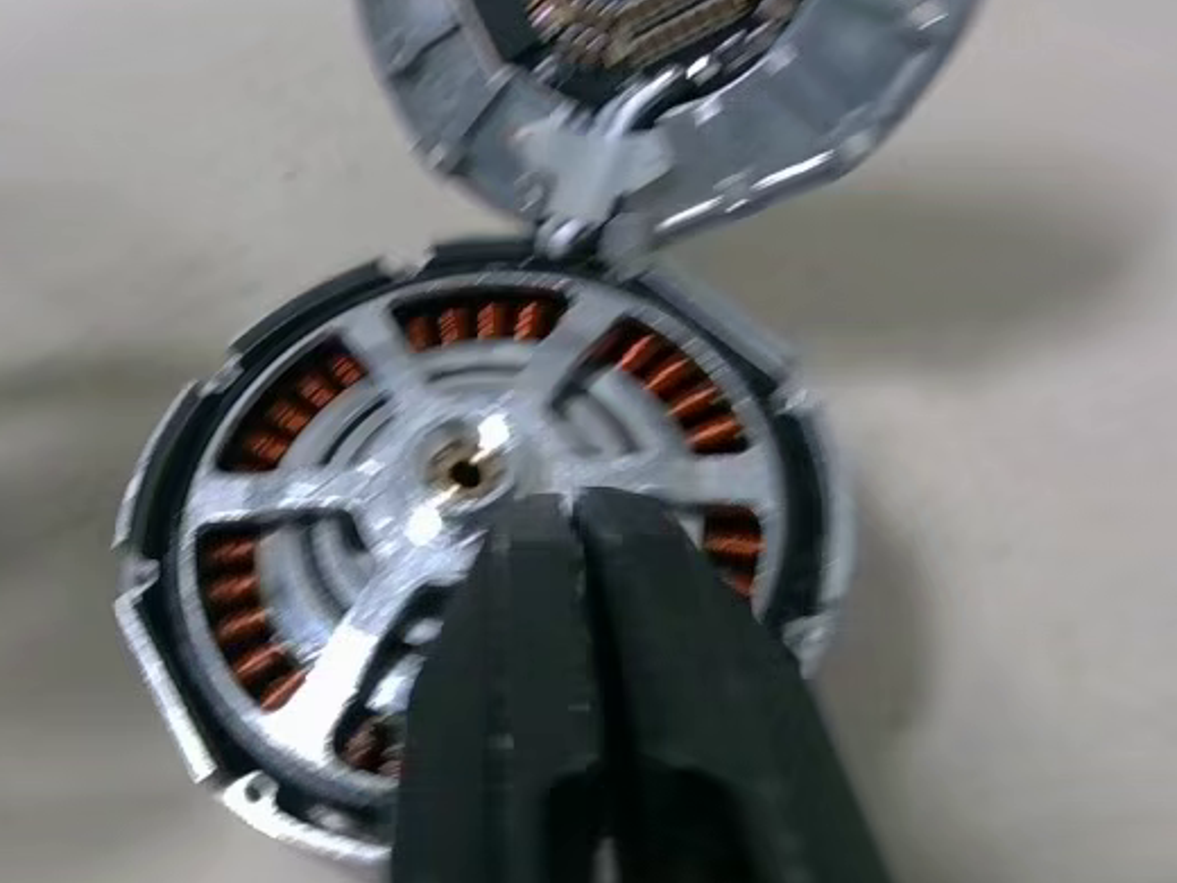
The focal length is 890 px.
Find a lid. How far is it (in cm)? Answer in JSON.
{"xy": [637, 62], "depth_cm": 12.3}
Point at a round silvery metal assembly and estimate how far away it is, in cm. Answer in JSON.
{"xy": [320, 492], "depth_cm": 11.5}
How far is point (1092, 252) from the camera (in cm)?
16.1
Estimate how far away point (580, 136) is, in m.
0.126
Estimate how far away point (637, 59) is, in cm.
12.3
